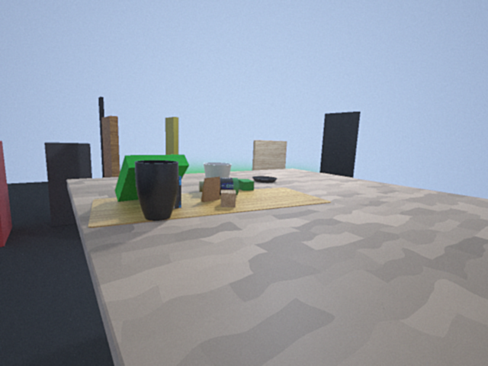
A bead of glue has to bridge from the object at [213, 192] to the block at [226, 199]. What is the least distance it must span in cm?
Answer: 3 centimeters.
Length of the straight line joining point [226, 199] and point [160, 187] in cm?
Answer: 18 centimeters.
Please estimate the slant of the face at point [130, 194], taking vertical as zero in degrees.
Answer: 45°.
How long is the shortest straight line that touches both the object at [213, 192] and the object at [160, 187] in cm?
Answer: 11 centimeters.
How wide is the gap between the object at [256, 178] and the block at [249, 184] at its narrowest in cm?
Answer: 12 centimeters.
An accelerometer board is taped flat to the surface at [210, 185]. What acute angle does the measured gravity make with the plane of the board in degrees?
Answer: 0°.
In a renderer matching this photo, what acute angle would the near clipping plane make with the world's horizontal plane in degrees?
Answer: 80°.
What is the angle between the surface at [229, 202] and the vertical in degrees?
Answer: 0°.
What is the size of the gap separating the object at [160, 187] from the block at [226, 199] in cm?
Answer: 11 centimeters.
